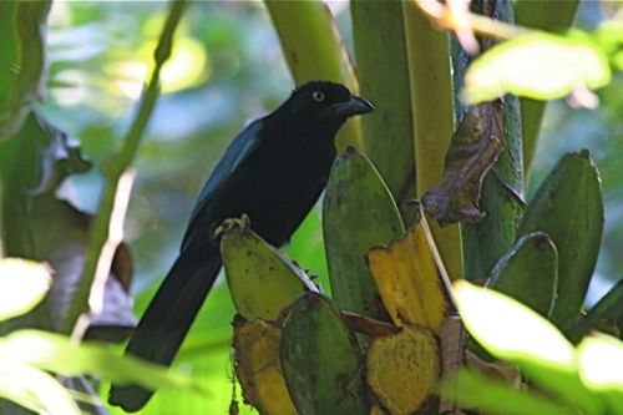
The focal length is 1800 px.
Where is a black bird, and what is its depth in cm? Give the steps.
Location: (254, 191)
Edge pixels: (110, 400), (337, 84)
Size in the image = √((337 − 110)² + (400 − 84)²) = 389 px
Actual size ≈ 32.0 cm
Depth = focal length × actual size / size in the image = 1800 × 32.0 / 389 = 148.1 cm
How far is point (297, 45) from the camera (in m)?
1.073
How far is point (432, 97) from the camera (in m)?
0.946
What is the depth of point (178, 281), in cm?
135.9
